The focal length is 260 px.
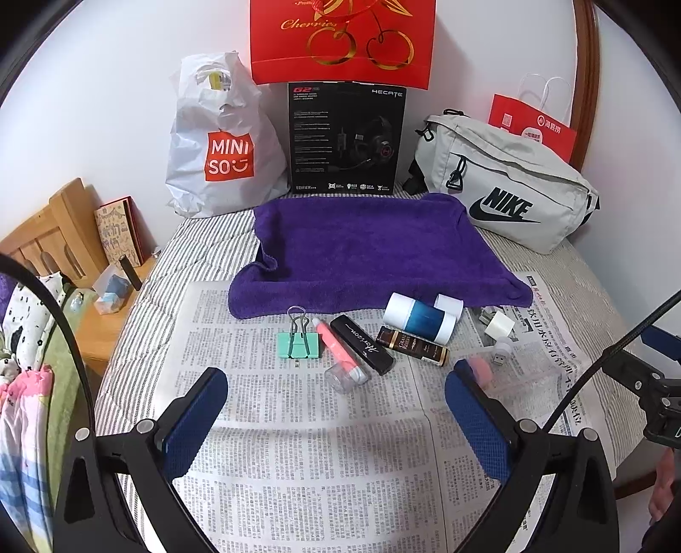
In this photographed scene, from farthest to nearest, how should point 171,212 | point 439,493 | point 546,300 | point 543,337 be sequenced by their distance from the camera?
point 171,212, point 546,300, point 543,337, point 439,493

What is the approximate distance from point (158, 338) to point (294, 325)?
17.6cm

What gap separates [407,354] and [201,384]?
0.216 metres

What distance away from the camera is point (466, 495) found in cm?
15.8

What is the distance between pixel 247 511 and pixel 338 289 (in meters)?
0.239

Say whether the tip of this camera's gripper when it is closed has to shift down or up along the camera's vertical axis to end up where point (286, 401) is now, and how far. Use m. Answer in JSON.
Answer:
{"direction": "down", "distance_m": 0.064}

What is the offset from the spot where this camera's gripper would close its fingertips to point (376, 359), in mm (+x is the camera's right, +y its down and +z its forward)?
(39, 28, 121)

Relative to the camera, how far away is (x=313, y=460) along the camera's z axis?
0.184 metres

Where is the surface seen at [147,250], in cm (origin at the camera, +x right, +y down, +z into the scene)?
(-59.6, -14.1, 65.9)

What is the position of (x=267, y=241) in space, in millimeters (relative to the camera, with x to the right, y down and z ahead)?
(-92, -71, 335)

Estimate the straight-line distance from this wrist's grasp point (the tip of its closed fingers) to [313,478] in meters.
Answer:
0.123

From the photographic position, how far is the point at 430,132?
434 mm

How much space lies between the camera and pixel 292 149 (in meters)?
0.434

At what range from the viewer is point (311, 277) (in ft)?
1.106

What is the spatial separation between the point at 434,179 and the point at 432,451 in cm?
44.9

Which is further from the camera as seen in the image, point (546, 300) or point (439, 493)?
point (546, 300)

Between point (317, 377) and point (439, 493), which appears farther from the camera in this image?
point (317, 377)

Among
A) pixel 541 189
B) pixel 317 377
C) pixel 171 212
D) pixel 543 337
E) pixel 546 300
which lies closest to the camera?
pixel 317 377

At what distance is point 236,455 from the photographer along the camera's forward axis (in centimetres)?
18.3

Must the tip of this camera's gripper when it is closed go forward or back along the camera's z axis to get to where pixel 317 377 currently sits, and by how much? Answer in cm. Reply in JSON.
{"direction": "forward", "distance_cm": 11.7}

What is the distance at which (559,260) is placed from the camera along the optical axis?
0.403 m

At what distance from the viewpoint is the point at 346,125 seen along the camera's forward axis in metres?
0.402

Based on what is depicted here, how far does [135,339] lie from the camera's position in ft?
0.863

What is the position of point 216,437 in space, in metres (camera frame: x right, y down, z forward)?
(-0.109, 0.129, 0.194)

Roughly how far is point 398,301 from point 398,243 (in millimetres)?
149

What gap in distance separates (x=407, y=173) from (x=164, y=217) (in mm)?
666

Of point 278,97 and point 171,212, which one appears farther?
point 171,212
